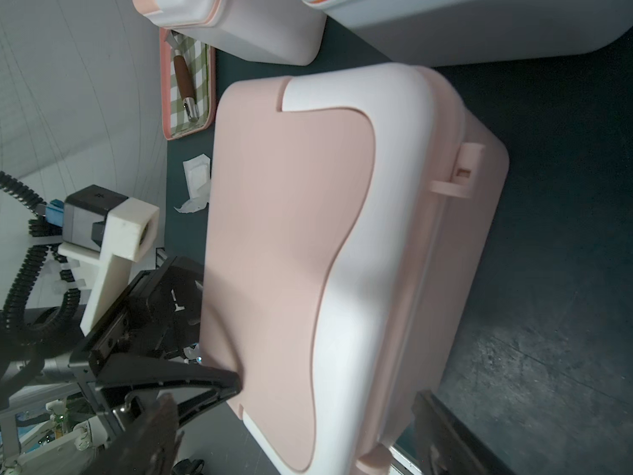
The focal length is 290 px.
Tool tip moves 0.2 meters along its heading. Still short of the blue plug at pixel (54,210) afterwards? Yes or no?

No.

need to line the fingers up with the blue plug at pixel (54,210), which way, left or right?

Left.

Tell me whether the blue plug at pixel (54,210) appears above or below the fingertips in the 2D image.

Above.

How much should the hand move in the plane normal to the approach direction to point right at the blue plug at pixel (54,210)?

0.154 meters to the left and 0.026 meters up.

